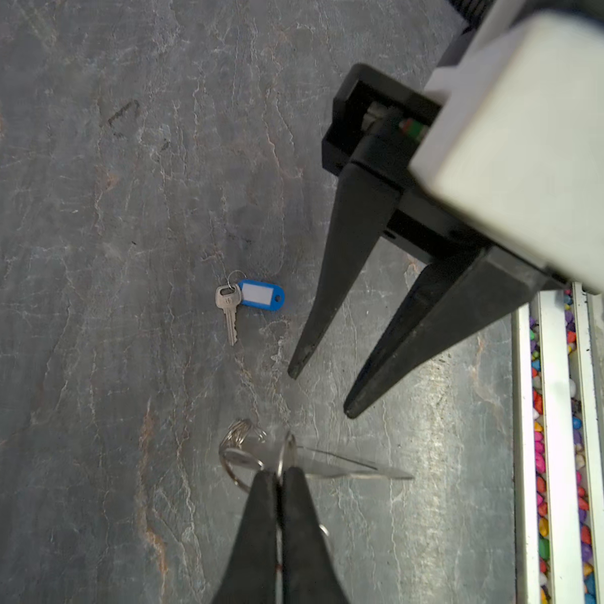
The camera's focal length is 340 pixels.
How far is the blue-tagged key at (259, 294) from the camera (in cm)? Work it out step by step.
Actual size ≈ 3.9 cm
Edges: (241, 291), (284, 300)
Size in the image = √((284 − 241)² + (300 − 291)²) = 44 px
Depth = focal length × actual size / size in the image = 340 × 3.9 / 44 = 30.1 cm
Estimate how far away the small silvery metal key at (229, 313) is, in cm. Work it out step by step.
Actual size ≈ 5.2 cm
Edges: (228, 285), (232, 345)
Size in the image = √((232 − 228)² + (345 − 285)²) = 60 px
Depth = focal length × actual size / size in the image = 340 × 5.2 / 60 = 29.5 cm
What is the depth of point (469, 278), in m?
0.11
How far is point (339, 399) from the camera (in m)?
0.28
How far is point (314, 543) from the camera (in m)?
0.07
